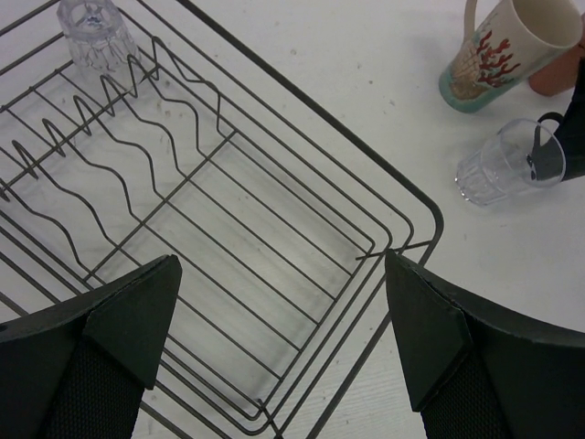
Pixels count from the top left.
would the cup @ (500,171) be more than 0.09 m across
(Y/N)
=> N
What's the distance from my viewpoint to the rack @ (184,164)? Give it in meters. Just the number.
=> 0.376
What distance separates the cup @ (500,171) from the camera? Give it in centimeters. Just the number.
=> 38.5
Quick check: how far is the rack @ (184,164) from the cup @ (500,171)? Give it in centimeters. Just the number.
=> 34.1
